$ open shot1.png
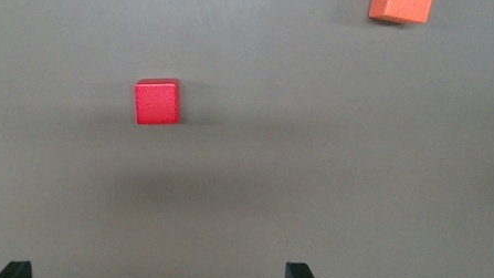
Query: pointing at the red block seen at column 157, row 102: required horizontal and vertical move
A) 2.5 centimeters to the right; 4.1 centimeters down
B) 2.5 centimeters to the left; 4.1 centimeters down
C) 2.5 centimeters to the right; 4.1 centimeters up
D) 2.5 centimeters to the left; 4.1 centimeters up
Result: D
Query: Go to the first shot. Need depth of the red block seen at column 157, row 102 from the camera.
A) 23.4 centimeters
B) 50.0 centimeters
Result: B
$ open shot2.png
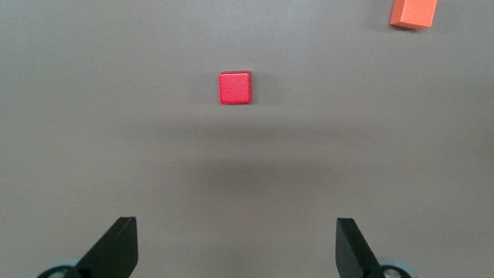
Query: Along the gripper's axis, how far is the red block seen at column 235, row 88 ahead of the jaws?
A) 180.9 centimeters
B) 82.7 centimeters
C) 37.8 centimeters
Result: C
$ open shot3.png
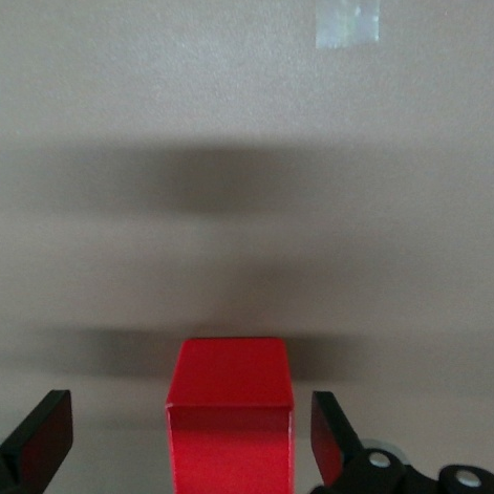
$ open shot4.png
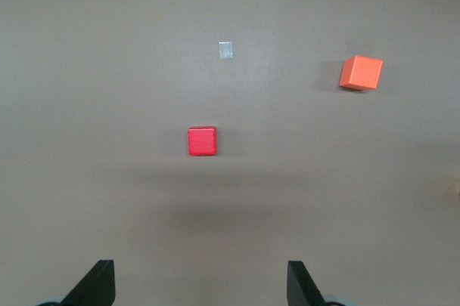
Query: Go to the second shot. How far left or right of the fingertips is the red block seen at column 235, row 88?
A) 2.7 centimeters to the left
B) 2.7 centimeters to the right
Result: A
